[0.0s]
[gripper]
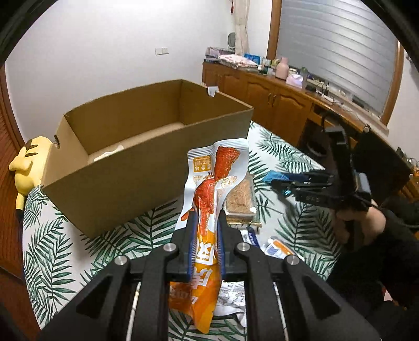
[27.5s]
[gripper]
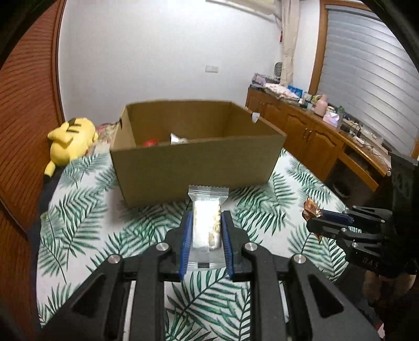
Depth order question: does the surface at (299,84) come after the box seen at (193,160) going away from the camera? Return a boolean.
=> True
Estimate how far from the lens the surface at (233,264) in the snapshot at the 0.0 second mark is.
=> Close to 71 mm.
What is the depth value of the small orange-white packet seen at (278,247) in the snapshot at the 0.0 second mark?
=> About 194 mm from the camera.
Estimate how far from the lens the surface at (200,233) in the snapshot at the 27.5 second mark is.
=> Looks like 111 mm.
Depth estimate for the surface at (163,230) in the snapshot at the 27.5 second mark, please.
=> I'd estimate 238 mm.
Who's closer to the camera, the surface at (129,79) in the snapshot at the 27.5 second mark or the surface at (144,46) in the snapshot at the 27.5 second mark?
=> It looks like the surface at (144,46) in the snapshot at the 27.5 second mark is nearer.
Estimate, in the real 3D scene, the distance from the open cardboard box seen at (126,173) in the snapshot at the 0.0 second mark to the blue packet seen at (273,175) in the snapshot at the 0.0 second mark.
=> roughly 258 mm
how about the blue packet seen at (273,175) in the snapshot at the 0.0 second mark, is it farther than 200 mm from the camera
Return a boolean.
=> True
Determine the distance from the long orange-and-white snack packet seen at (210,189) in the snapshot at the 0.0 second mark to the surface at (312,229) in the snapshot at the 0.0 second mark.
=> Roughly 215 mm.
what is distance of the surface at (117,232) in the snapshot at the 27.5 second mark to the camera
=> 218 mm, roughly.
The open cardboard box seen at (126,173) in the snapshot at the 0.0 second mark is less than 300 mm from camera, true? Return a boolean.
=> True
